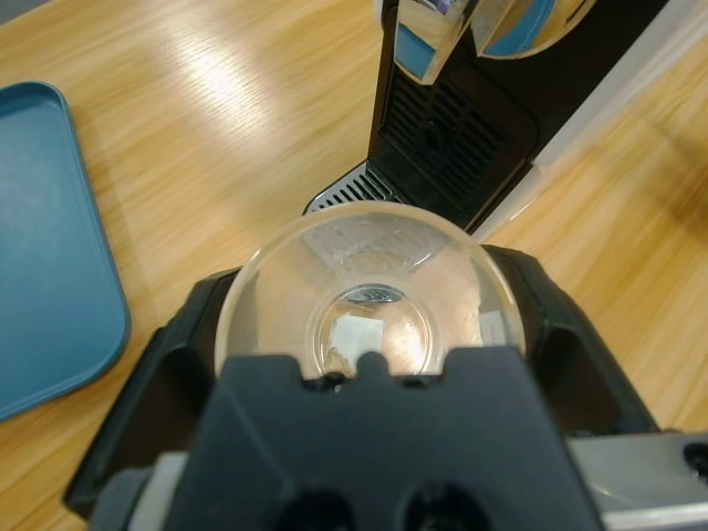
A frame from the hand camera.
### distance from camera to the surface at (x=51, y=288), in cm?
It's 20.4 centimetres away.

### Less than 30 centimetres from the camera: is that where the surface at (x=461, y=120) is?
Yes

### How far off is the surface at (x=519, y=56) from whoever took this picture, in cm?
10.2 centimetres from the camera.

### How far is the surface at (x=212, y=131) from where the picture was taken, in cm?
It's 25.1 centimetres away.

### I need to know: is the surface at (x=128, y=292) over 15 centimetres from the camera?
Yes

